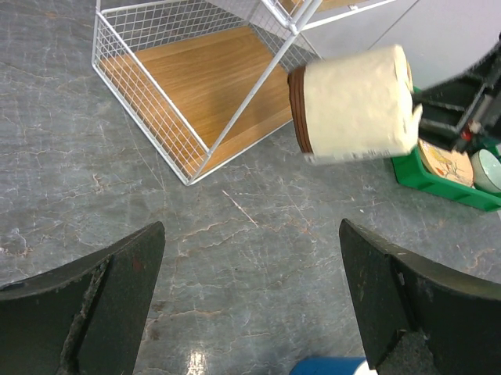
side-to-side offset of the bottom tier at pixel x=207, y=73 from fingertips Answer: That's 6.8 cm to the left.
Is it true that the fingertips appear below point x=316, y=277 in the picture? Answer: No.
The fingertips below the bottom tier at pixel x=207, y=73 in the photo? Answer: Yes.
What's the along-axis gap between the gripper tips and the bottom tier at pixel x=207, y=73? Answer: Approximately 34.4 cm.
